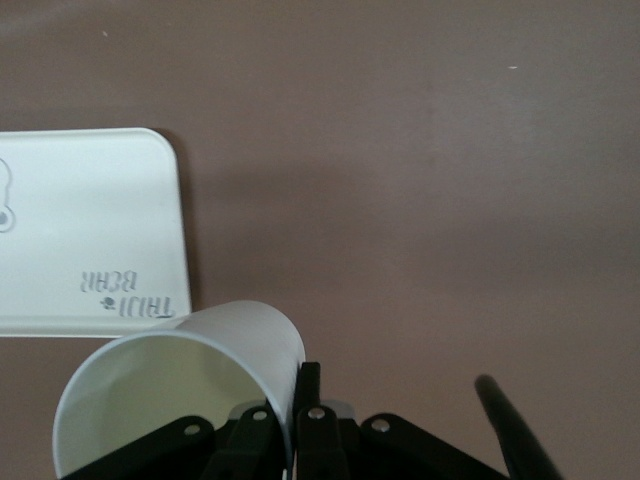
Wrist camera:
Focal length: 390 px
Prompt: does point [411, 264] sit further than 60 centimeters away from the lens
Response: No.

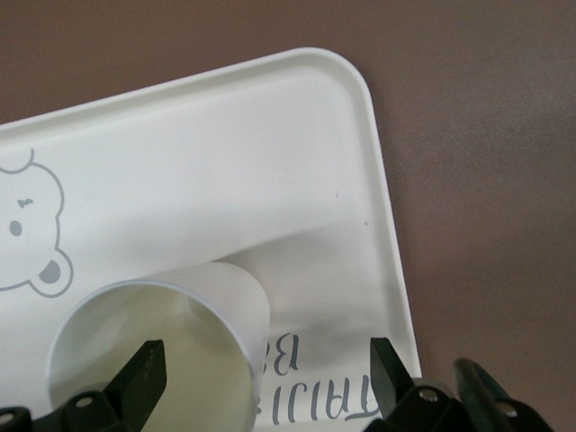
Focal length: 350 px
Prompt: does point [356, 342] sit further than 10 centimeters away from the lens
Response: Yes.

